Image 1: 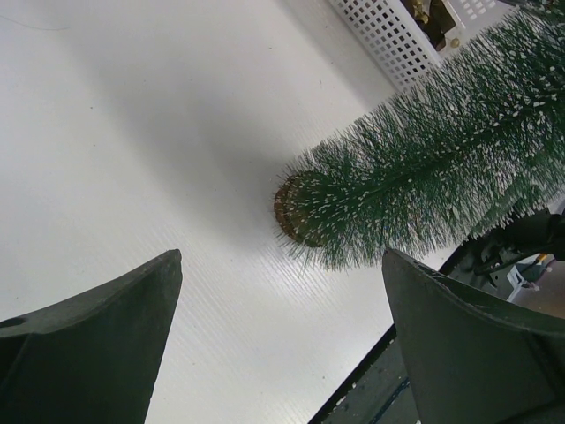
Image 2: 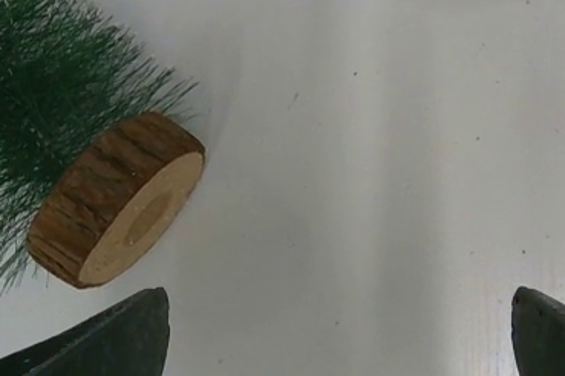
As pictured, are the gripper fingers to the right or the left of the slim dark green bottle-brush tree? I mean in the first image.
Left
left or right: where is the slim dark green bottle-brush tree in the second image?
Left
